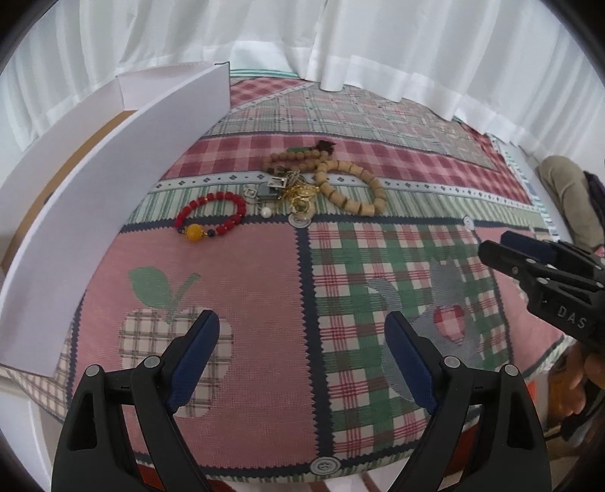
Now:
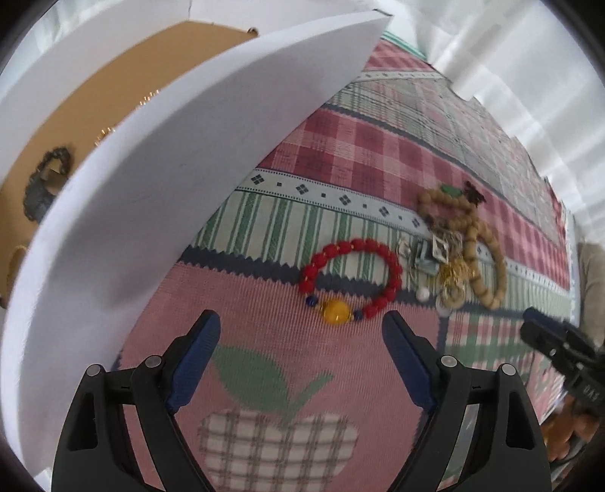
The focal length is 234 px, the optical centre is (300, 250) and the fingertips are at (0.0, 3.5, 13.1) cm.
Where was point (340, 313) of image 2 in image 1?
[194, 231]
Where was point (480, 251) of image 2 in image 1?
[342, 180]
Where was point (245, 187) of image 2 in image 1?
[152, 191]
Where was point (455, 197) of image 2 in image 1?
[300, 152]
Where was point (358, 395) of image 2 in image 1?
[220, 287]
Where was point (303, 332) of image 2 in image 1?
[179, 250]
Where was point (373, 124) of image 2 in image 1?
[233, 136]
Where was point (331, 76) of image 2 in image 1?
[192, 121]
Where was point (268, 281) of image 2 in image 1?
[160, 228]
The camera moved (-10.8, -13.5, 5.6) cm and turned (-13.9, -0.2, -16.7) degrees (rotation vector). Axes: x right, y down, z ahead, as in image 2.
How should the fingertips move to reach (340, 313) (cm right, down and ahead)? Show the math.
Match in image 1: (194, 231)
Lens distortion: small
Without the rotation = (194, 231) rotated by (13.9, 0.2, 16.7) degrees = (207, 140)
Disparity in y = 140 − 313 = -173 px
Pixels from centre = 140 − 250 = -110 px
Depth = (focal length × move down − pixels from centre × move ahead) ÷ disparity = (234 × (-13.5) − (-110) × 5.6) ÷ (-173) = (-3159 − (-616)) ÷ (-173) = -2543 ÷ (-173) = 14.7 cm
Right of the camera ≈ 2.6 cm
Down from the camera ≈ 4.1 cm
Offset = (right, down, depth) − fingertips = (2.6, 4.1, 14.7) − (0.0, 3.5, 13.1) = (2.6, 0.6, 1.6) cm
Between the fingers? maybe
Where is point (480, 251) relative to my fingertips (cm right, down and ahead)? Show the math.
Match in image 1: (342, 180)
Lens distortion: noticeable, but triangulation still works here
Without the rotation = (342, 180) rotated by (13.9, 0.2, 16.7) degrees = (376, 130)
Disparity in y = 130 − 251 = -121 px
Pixels from centre = 130 − 250 = -120 px
Depth = (focal length × move down − pixels from centre × move ahead) ÷ disparity = (234 × (-13.5) − (-120) × 5.6) ÷ (-121) = (-3159 − (-672)) ÷ (-121) = -2487 ÷ (-121) = 20.6 cm
Right of the camera ≈ 20.3 cm
Down from the camera ≈ 0.1 cm
Offset = (right, down, depth) − fingertips = (20.3, 0.1, 20.6) − (0.0, 3.5, 13.1) = (20.3, -3.4, 7.5) cm
Between the fingers? no
